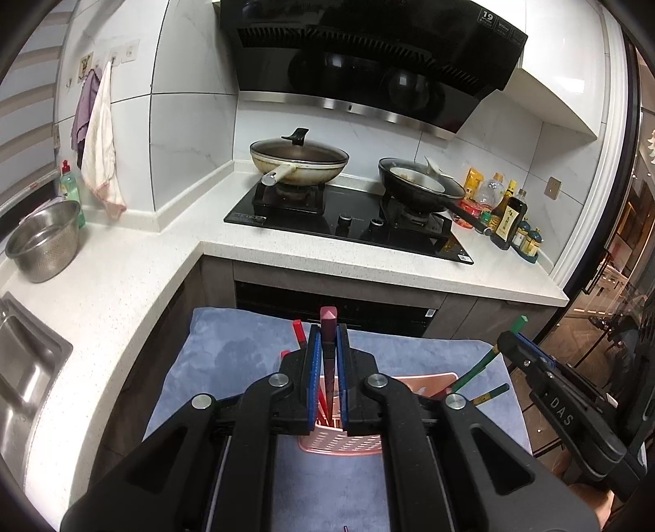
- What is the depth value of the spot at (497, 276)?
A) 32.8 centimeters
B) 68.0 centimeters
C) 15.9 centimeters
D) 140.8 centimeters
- B)
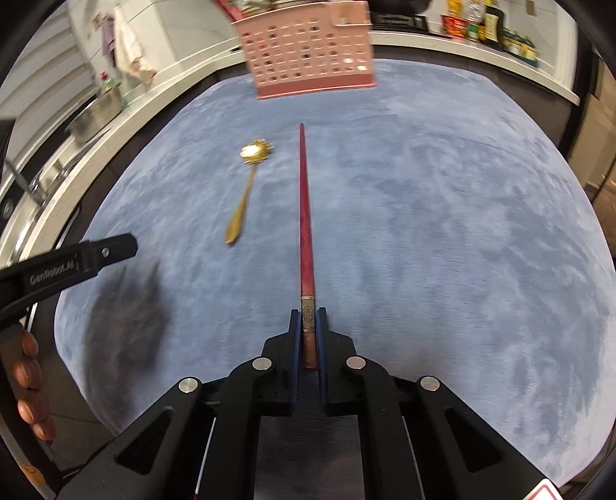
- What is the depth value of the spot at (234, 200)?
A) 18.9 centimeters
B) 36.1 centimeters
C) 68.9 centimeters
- A)
